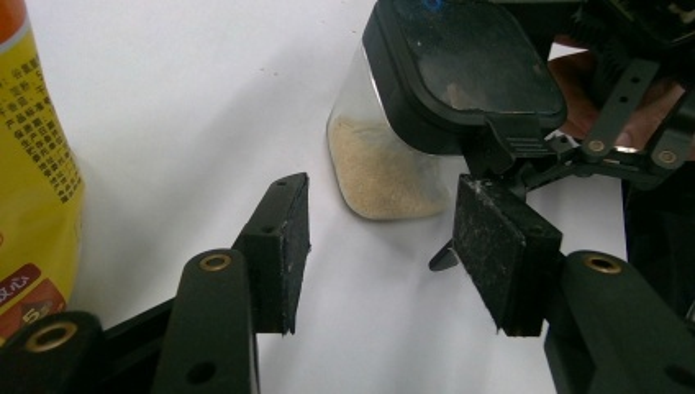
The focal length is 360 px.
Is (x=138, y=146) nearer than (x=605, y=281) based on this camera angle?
No

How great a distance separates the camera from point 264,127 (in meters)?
0.202

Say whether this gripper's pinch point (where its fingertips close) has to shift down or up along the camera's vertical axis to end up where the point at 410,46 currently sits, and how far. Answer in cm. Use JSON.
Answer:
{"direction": "up", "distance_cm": 5.8}

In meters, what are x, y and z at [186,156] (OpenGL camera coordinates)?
(-0.082, 0.020, -0.179)

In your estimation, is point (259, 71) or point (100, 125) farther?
point (259, 71)

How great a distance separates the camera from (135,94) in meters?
0.186

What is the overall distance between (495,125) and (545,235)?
2.52 inches

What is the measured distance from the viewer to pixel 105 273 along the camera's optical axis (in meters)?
0.145

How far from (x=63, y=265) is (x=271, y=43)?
178 mm

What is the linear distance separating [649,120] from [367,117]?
0.420ft

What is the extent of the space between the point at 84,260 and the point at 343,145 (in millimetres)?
128

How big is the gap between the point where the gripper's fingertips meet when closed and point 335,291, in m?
0.075

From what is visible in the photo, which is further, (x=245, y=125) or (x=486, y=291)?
(x=245, y=125)

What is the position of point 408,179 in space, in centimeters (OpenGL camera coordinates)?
(3.3, 0.9, -19.1)

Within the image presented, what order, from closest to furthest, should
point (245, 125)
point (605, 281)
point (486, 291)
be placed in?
point (605, 281), point (486, 291), point (245, 125)

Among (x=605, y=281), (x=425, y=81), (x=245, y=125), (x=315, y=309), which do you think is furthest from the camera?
(x=245, y=125)

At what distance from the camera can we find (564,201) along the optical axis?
25.3 cm

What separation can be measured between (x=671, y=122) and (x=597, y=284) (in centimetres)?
11.0

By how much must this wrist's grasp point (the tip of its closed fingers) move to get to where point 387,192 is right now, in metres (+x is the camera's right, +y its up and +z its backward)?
(0.011, 0.004, -0.079)

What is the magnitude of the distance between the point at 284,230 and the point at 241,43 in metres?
0.188

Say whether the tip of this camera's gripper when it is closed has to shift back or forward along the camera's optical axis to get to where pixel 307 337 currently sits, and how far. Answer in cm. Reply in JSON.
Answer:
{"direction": "forward", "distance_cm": 4.6}

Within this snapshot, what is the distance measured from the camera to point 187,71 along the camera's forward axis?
0.668 ft

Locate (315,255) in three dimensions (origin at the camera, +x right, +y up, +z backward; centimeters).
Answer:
(-1.6, -2.9, -17.7)

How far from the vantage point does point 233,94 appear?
0.206 metres

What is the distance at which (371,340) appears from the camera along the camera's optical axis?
165 millimetres

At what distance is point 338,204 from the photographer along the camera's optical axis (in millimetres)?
194

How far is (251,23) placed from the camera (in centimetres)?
23.7
